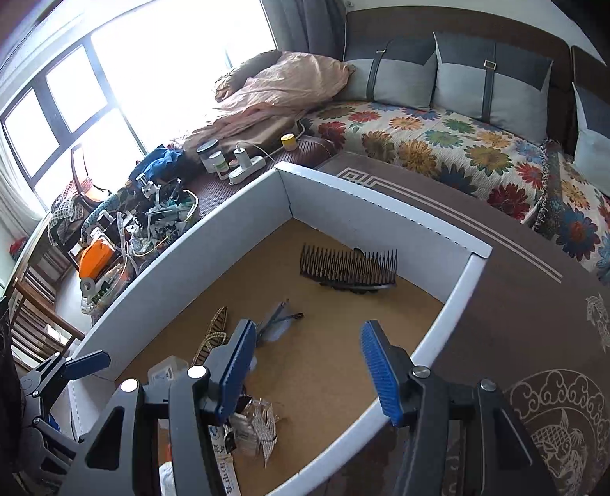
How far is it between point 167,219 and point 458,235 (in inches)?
25.72

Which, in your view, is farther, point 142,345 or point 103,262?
point 103,262

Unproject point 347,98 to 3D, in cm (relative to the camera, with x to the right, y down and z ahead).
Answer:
(22.1, -79.9, 108.8)

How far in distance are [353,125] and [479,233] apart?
2.299 ft

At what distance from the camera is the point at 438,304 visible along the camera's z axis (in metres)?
0.25

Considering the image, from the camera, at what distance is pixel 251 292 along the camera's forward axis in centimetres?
33.5

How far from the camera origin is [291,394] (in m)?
0.23

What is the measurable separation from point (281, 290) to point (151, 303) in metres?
0.20

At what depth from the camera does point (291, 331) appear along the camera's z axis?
0.920 feet

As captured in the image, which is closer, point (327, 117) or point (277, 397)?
point (277, 397)

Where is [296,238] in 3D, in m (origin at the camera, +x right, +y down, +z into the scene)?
(-0.013, -0.016, 0.385)

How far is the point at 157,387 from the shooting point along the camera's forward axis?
6.5 centimetres

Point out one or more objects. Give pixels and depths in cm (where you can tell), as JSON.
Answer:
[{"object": "brown patterned table cover", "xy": [537, 308]}, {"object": "comb clip", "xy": [350, 269], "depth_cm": 31.4}]

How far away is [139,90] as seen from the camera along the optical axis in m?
1.80

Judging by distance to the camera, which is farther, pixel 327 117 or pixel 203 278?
pixel 327 117

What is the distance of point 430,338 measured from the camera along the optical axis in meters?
0.14

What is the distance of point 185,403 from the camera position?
0.06 m

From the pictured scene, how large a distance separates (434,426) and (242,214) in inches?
13.64
